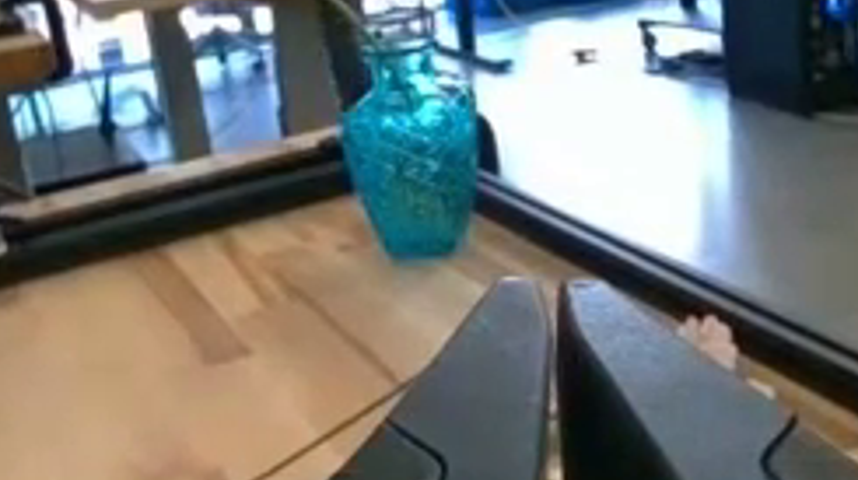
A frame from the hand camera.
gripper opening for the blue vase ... 75 mm.
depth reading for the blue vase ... 648 mm.
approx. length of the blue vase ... 123 mm.
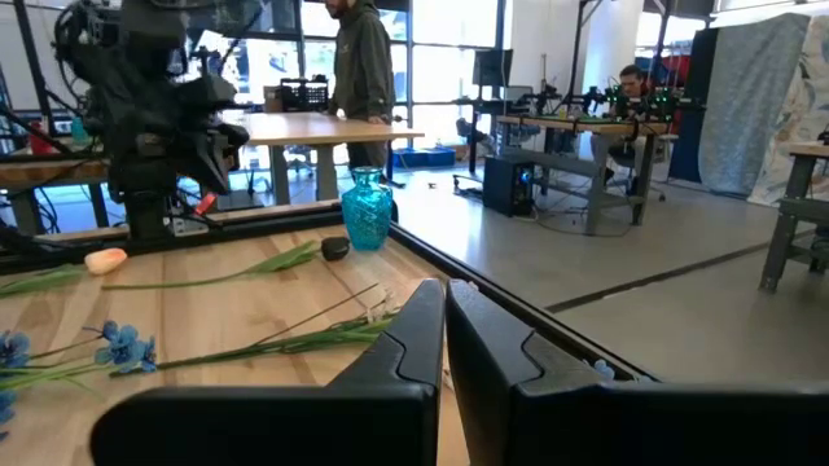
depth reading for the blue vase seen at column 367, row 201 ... 639 mm.
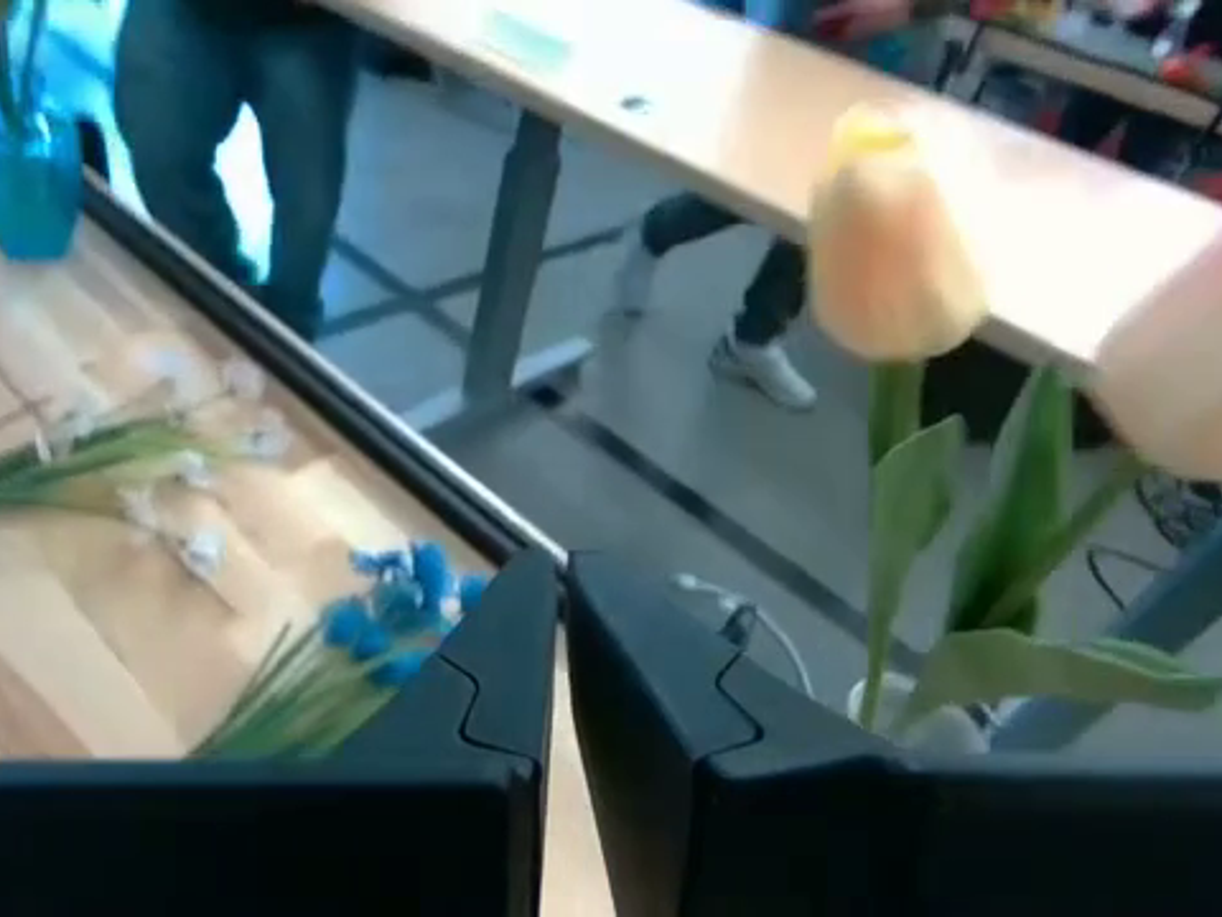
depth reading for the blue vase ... 558 mm.
